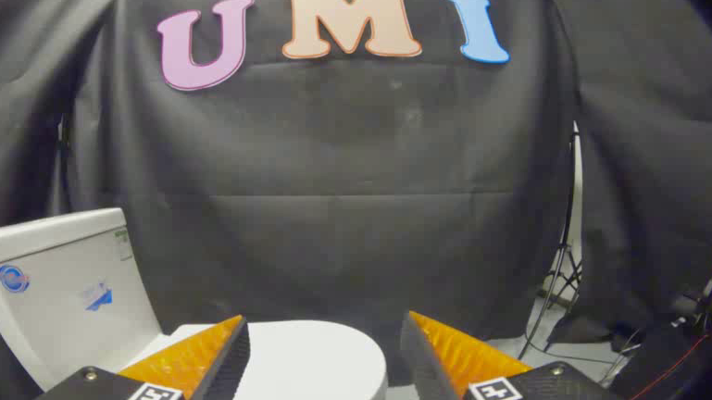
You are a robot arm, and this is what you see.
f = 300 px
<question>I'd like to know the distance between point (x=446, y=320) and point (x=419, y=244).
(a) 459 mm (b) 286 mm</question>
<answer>b</answer>
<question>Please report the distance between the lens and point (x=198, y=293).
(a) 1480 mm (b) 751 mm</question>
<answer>b</answer>
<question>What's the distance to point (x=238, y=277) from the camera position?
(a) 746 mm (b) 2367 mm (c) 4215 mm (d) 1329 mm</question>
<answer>a</answer>
